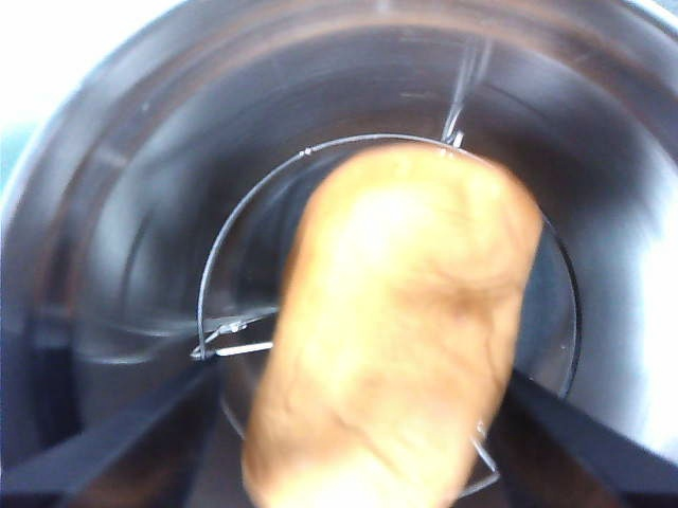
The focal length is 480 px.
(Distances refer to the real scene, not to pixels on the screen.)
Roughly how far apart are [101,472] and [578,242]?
0.139 metres

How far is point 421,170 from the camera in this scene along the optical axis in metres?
0.093

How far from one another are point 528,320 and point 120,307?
0.125 meters

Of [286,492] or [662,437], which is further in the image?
[662,437]

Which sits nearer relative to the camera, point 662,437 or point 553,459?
point 553,459

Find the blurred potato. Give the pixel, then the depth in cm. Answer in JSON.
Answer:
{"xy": [391, 327], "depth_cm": 9.1}

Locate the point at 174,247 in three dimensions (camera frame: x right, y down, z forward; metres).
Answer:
(-0.054, -0.002, 0.150)

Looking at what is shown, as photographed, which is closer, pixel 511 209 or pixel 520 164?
pixel 511 209

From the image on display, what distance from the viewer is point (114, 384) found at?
0.418 feet

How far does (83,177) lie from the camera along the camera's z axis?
0.132 m

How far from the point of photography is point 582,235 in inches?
5.86

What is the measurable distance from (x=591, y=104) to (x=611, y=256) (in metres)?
0.046

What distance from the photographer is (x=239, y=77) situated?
140 millimetres

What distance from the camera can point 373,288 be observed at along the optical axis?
91 mm

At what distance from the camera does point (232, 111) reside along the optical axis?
0.144 m

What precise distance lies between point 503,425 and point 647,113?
0.294 feet

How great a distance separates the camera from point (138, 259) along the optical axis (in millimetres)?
142

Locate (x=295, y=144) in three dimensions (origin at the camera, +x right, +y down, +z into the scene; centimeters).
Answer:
(-1.7, -3.5, 15.3)
